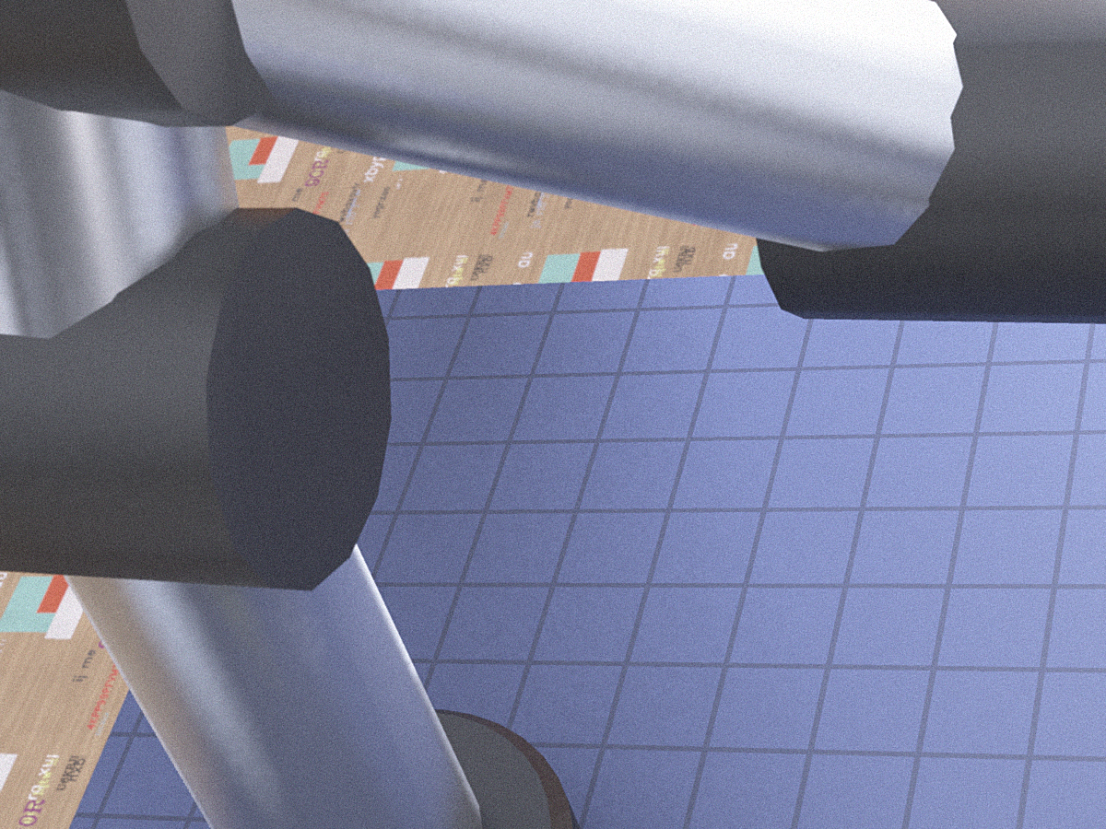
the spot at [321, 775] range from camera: 547 millimetres
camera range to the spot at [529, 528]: 719 millimetres
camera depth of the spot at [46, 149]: 463 millimetres
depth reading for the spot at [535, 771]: 611 millimetres
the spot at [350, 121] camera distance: 486 millimetres
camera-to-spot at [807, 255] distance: 541 millimetres
